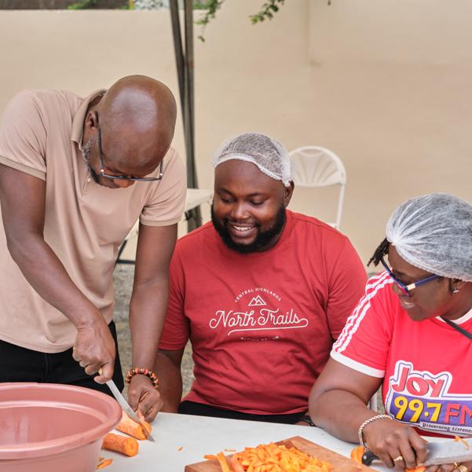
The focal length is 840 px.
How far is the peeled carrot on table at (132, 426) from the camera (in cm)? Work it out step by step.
Edges: (117, 425), (153, 440)
Real size ≈ 10.0 cm
Size in the image = √((153 − 117)² + (440 − 425)²) = 39 px
Depth = focal length × real size ÷ size in the image = 840 × 10.0 ÷ 39 = 215.4 cm
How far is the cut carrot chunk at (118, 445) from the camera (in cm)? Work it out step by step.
Edges: (103, 439), (138, 450)
Real size ≈ 8.9 cm
Size in the image = √((138 − 103)² + (450 − 439)²) = 37 px
Depth = focal length × real size ÷ size in the image = 840 × 8.9 ÷ 37 = 202.1 cm
